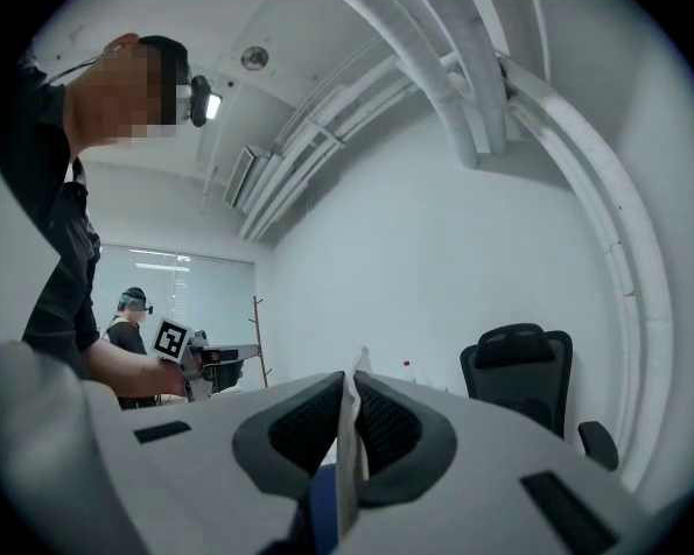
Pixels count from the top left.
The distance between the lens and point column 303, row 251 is one hundred ninety centimetres.
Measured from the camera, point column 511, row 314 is sixty-three centimetres away.
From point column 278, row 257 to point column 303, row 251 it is sixty-six centimetres.
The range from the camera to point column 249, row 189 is one hundred seventy-one centimetres.
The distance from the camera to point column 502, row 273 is sixty-eight centimetres.
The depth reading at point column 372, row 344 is one hundred fifteen centimetres.
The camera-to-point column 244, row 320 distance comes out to two hundred six centimetres.
